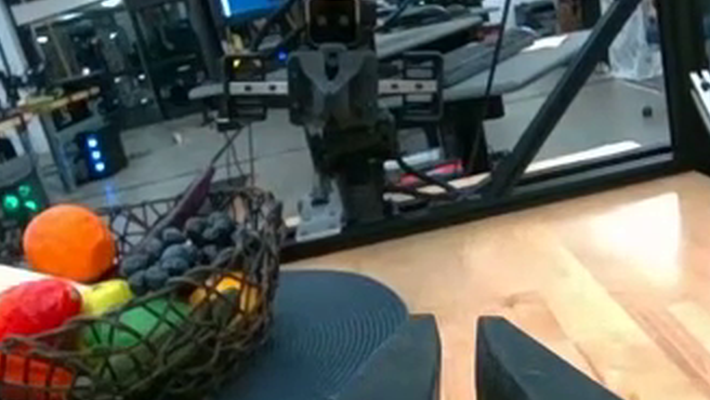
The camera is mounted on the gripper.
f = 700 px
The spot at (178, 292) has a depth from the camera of 45 centimetres.
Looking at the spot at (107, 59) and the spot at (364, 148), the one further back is the spot at (107, 59).
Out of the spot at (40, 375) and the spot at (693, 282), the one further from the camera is the spot at (693, 282).
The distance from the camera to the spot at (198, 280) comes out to 44 centimetres.
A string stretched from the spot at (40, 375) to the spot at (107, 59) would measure 529 centimetres.
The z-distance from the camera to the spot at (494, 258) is 64 centimetres.
